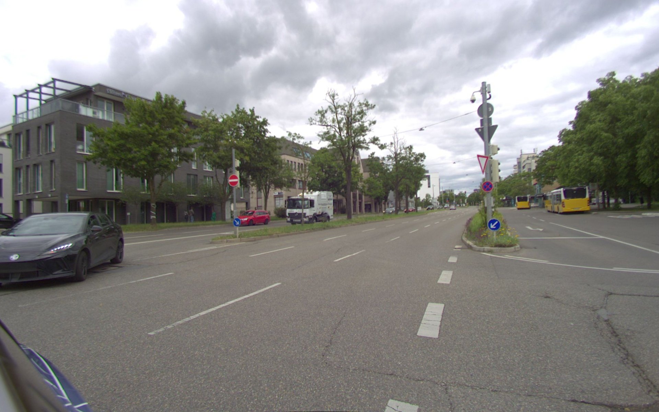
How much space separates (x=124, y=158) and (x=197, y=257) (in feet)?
53.1

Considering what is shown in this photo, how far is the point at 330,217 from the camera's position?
112 ft

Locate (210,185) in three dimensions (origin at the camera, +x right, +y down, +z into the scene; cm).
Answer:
(-1471, -246, 4415)

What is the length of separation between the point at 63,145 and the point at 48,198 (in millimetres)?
8395

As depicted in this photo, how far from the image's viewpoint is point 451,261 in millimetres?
9738

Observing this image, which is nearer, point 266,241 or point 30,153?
point 266,241

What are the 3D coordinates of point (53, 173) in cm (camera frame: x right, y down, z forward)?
(-2516, -281, 3183)

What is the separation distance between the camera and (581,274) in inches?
286

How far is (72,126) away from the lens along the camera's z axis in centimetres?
3184

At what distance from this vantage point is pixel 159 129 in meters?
23.6

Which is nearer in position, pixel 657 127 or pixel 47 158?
pixel 47 158

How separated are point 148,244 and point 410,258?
1169cm

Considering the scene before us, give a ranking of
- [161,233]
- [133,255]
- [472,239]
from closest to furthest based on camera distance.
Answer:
[133,255] < [472,239] < [161,233]

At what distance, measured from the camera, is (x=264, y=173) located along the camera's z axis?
3491cm

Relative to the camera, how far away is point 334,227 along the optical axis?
1008 inches

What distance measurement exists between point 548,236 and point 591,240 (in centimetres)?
278

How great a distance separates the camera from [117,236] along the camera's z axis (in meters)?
9.96

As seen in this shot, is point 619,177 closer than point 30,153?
No

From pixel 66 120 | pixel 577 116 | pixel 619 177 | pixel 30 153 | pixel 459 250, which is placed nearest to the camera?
pixel 459 250

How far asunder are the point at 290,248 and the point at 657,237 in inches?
596

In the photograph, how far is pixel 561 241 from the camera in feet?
46.2

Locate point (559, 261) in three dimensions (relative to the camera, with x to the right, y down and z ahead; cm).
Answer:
(604, 141, 881)

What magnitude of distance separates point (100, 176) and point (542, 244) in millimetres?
37107
